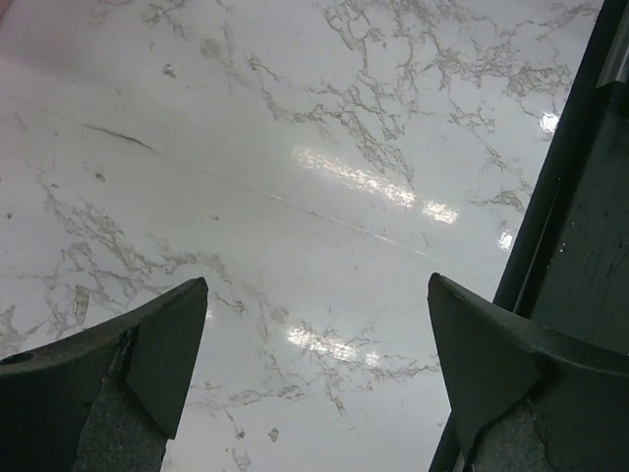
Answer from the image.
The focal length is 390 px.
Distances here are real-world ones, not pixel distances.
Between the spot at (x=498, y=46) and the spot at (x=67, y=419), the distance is 36 cm.
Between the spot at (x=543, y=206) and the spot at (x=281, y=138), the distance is 24 cm.
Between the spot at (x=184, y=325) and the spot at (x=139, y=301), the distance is 16 cm.
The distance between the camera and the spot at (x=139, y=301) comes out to 27 cm.
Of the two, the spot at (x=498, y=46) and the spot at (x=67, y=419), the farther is the spot at (x=498, y=46).
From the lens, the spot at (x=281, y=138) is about 28 cm away.
